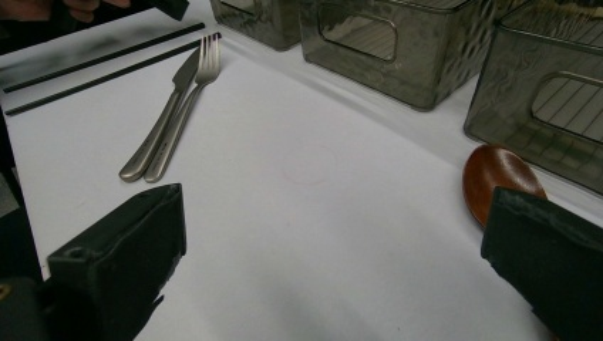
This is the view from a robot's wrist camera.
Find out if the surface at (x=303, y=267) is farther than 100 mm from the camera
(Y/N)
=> Y
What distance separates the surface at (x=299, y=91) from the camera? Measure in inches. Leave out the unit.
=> 11.1
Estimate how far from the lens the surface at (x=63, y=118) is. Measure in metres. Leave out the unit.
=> 0.304
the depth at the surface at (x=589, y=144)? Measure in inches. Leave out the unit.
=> 6.4
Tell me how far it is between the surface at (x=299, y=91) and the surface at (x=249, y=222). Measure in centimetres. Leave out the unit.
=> 14.3
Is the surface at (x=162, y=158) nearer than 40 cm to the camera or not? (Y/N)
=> Y
